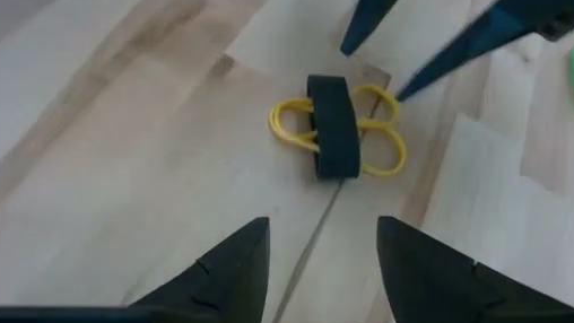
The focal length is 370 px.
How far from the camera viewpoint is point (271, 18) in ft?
0.697

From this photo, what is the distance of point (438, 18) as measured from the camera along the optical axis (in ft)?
0.794

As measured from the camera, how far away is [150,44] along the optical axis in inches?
7.42

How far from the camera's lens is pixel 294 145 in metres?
0.179

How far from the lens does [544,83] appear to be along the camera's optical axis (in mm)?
235

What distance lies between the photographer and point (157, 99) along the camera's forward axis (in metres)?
0.175

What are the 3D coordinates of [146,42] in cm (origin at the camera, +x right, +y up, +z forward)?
(-7.2, 6.1, 18.9)

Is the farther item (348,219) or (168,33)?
(168,33)

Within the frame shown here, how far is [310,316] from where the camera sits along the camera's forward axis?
0.476ft

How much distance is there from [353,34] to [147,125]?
10.7 cm

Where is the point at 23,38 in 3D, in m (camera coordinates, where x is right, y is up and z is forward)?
(-0.126, 0.058, 0.176)

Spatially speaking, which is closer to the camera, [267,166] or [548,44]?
[267,166]

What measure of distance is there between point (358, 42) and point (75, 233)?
15.2cm

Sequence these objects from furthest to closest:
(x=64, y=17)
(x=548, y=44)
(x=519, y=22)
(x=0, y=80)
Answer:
(x=548, y=44) → (x=64, y=17) → (x=0, y=80) → (x=519, y=22)

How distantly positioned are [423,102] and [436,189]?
53 mm

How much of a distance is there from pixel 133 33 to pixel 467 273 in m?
0.187

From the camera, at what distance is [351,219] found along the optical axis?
167 millimetres

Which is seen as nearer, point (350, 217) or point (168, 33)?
point (350, 217)

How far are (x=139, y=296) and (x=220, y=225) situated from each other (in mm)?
40

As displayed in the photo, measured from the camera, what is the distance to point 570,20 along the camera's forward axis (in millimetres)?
136

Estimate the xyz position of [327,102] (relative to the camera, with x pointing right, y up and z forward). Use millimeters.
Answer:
(19, 28, 171)

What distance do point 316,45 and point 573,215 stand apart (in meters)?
0.168

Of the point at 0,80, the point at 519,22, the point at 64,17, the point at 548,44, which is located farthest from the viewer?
the point at 548,44
